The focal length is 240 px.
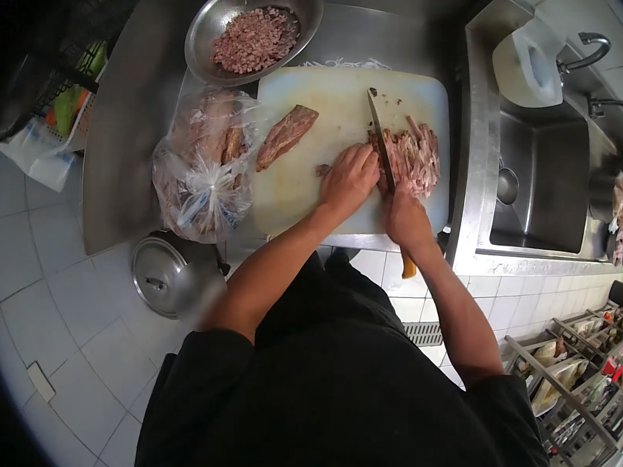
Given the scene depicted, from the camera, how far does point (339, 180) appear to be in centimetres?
38.5

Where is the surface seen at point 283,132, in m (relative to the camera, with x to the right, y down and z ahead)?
(-0.052, -0.175, 0.388)

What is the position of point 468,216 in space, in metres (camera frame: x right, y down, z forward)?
(0.291, -0.033, 0.377)

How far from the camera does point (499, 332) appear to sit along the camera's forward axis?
4.252 feet

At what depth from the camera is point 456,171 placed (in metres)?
0.400

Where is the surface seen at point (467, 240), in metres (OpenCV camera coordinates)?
(0.296, 0.012, 0.385)

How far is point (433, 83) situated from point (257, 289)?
1.683ft

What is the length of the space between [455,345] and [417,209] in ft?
0.742

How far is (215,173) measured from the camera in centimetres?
37.2

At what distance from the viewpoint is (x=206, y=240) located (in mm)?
400

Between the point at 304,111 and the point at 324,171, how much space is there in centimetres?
11.7

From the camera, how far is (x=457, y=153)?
0.392 meters

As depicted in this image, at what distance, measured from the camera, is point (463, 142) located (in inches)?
14.49

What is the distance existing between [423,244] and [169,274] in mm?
941

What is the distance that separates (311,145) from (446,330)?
39.8 cm

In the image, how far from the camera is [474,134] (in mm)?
339

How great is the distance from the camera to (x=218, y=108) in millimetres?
369
